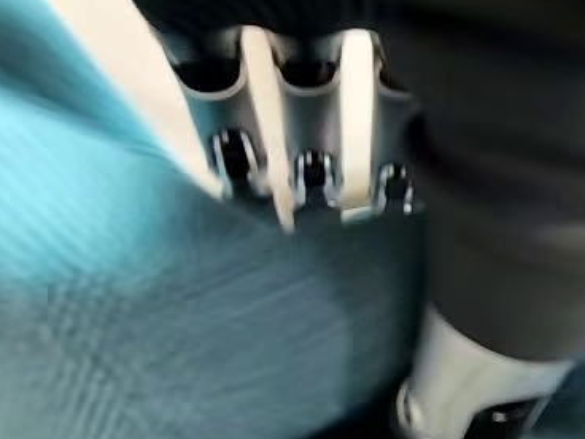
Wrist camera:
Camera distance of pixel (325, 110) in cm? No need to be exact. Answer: 13 cm.
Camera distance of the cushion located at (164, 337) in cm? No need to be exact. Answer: 9 cm.
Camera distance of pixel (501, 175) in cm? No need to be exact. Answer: 6 cm.
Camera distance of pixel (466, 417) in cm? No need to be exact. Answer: 8 cm.
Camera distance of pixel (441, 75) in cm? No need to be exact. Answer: 6 cm.
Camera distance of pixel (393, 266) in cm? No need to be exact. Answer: 9 cm.
